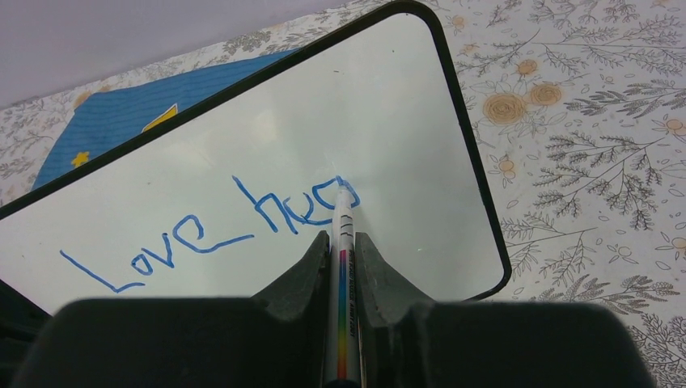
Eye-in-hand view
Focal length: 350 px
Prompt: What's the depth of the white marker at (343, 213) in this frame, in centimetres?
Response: 17.1

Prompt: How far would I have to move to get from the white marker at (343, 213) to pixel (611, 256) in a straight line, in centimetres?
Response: 23.5

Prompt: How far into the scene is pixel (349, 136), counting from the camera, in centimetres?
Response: 19.0

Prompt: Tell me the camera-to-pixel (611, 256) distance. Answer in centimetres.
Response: 27.2

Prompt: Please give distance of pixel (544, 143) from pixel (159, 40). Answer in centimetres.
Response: 55.3

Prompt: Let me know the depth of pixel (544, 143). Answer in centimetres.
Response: 32.4

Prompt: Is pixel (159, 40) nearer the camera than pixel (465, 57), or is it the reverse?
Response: pixel (465, 57)

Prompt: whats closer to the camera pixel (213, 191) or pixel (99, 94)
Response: pixel (213, 191)

